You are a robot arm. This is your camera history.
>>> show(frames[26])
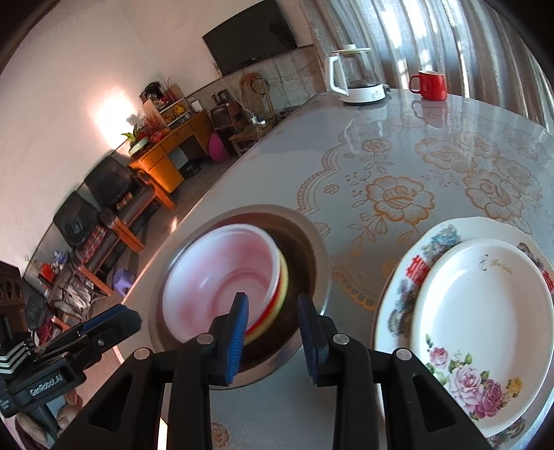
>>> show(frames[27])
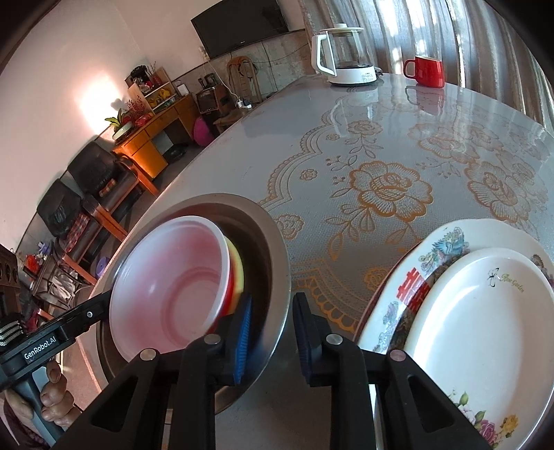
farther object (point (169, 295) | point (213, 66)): point (213, 66)
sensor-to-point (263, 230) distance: 12.9 cm
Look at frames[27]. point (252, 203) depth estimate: 14.6 cm
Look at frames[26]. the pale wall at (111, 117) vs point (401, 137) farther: the pale wall at (111, 117)
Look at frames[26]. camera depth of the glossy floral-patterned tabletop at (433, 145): 25.5 cm
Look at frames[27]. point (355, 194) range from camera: 19.4 cm
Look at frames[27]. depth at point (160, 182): 228.3 cm
